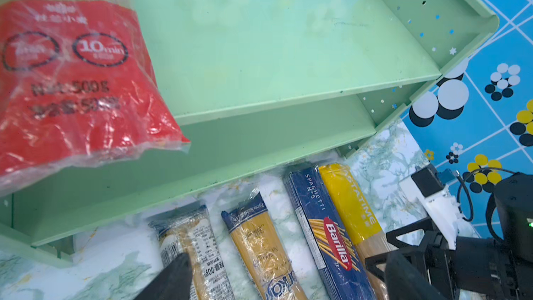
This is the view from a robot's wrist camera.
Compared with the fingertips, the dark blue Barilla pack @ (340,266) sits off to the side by 8.8 centimetres to the right.
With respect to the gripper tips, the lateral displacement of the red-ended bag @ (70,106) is 9.0 centimetres to the left.
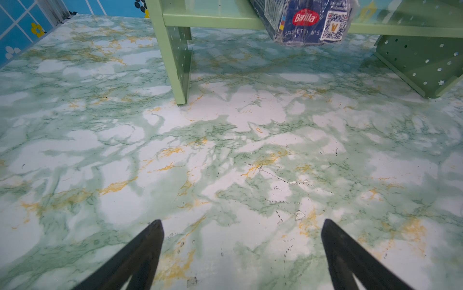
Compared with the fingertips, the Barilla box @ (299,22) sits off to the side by 4.8 centimetres to the right.
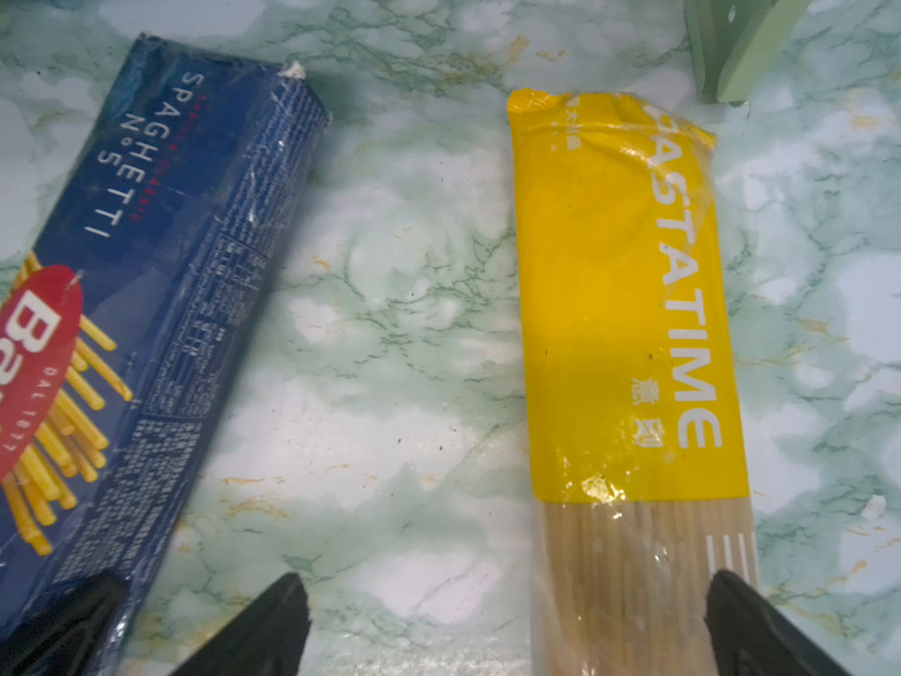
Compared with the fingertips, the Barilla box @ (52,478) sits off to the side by 14.2 centimetres to the left.
